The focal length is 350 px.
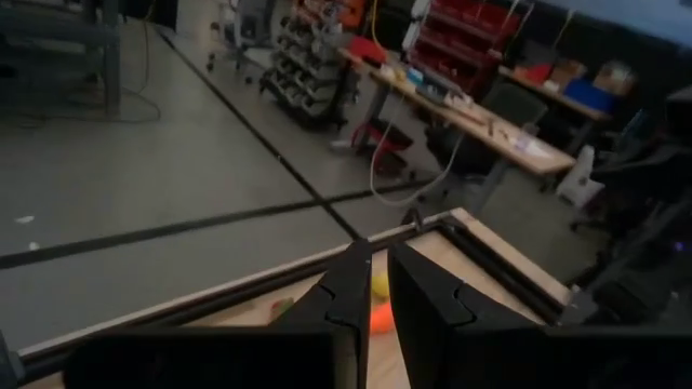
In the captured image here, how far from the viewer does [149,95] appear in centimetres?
266.8

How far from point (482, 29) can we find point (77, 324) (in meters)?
4.82

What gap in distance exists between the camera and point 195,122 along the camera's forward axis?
8.424 feet

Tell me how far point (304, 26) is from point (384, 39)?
0.72 metres

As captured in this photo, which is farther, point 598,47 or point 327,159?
point 598,47

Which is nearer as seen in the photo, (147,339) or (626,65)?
(147,339)

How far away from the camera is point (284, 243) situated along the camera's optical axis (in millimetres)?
1841

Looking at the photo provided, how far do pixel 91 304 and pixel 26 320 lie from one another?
16.8 centimetres

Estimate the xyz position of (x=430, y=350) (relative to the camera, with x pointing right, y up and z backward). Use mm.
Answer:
(17, -31, -70)

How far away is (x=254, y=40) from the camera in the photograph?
3.95 metres

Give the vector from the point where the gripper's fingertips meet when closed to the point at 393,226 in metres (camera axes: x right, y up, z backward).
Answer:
(0.288, -0.174, -2.247)

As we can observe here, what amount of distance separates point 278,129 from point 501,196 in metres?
2.22

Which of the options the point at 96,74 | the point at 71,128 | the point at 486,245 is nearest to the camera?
the point at 486,245

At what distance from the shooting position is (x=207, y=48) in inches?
161.49

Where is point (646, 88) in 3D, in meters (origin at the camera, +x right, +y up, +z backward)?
(3.193, 1.177, -3.716)

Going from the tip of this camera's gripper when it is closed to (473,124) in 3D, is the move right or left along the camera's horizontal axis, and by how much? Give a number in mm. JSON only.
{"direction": "right", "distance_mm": 811}

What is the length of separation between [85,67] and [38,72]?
0.918 ft

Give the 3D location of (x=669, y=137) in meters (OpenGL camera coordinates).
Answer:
(0.370, 0.069, -0.398)

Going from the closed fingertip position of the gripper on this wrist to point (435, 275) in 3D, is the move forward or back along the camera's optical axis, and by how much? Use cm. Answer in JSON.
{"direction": "back", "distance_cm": 3.0}

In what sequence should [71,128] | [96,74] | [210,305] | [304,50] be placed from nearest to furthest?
[210,305], [71,128], [96,74], [304,50]

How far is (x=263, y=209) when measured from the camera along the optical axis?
201.0 cm

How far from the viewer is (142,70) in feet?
9.81

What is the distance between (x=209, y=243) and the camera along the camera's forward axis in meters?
1.66

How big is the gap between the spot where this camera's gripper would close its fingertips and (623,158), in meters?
0.43

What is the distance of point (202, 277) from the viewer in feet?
4.89

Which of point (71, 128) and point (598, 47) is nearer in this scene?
point (71, 128)

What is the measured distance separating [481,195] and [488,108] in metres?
0.96
